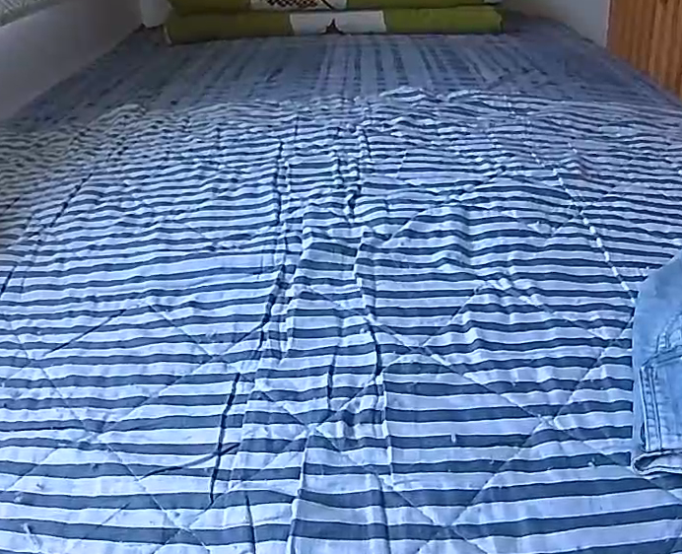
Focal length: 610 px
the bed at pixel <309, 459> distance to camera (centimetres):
36
